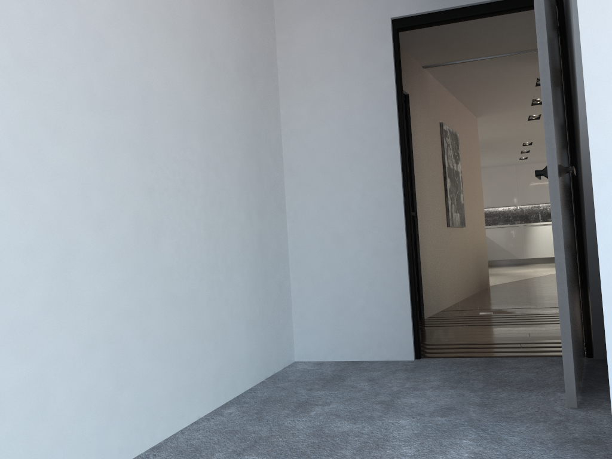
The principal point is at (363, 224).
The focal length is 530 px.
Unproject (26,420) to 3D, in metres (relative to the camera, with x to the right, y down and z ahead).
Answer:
(-0.95, 0.55, 1.48)

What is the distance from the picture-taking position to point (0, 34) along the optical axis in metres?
1.49

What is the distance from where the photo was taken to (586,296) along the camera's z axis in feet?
9.65

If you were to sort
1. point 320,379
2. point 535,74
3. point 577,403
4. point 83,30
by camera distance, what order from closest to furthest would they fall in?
1. point 83,30
2. point 577,403
3. point 320,379
4. point 535,74

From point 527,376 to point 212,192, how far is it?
1.80 meters

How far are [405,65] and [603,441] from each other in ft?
12.6

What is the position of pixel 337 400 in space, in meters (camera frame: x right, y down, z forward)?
(-0.12, 0.81, 2.43)

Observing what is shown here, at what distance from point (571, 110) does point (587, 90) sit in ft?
5.08

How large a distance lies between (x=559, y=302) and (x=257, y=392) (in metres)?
1.52

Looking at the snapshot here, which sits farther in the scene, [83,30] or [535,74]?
[535,74]

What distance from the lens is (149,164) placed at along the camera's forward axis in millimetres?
2081

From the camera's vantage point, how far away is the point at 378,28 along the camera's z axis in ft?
10.7

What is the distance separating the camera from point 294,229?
337cm

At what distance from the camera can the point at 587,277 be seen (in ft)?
9.27

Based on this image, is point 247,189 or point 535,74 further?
point 535,74

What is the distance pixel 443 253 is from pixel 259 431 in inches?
147

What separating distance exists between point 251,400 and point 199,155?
1.19 meters

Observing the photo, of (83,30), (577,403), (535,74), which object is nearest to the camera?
(83,30)

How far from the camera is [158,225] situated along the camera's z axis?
211 centimetres

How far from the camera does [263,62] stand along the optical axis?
322 cm

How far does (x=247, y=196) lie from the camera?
2.87 metres

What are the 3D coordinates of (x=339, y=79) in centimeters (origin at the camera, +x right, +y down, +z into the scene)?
(-15, -91, 331)

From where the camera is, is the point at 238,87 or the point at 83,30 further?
the point at 238,87
